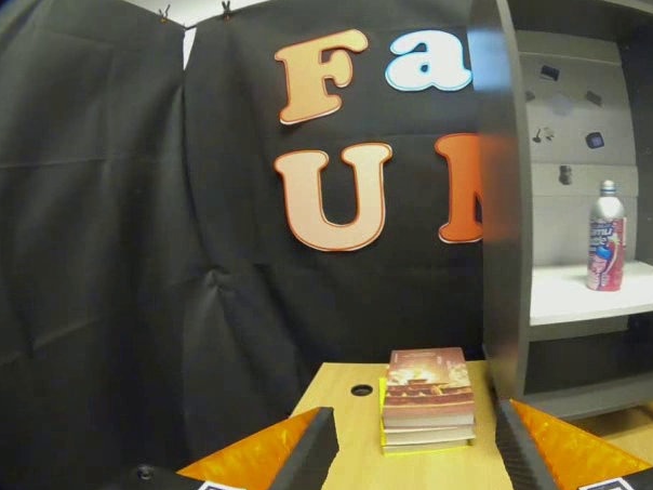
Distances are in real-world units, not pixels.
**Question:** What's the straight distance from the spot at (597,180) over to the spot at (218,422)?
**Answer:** Around 1308 millimeters.

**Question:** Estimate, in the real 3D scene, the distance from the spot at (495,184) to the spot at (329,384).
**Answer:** approx 733 millimeters

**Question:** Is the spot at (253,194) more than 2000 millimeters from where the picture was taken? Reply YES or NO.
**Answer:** NO

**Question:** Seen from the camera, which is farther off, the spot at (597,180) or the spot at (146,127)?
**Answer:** The spot at (146,127) is deeper.

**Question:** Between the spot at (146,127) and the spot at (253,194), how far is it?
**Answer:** Just about 424 millimeters.

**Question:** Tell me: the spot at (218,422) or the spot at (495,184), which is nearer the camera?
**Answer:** It looks like the spot at (495,184) is nearer.

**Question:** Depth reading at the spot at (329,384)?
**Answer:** It's roughly 900 millimeters from the lens.

